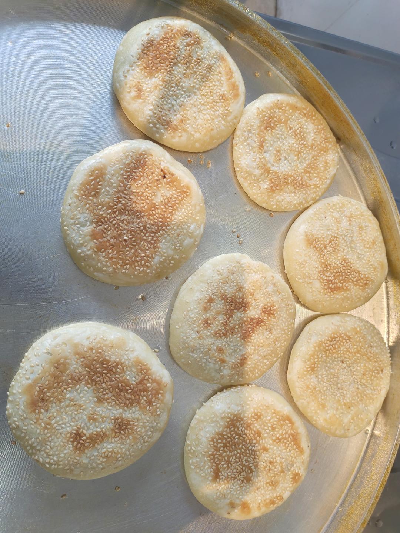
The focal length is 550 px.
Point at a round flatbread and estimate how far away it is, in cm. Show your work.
Location: (89, 400)
Opposite edges: (13, 432), (165, 368)
Size in pixels = √((165 - 13)² + (432 - 368)²) = 165 px
True size ≈ 9.5 cm
Depth = focal length · true size / size in pixels = 550 · 9.5 / 165 = 31.7 cm
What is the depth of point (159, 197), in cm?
32.3
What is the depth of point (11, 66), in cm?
32.6
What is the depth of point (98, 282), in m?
0.335
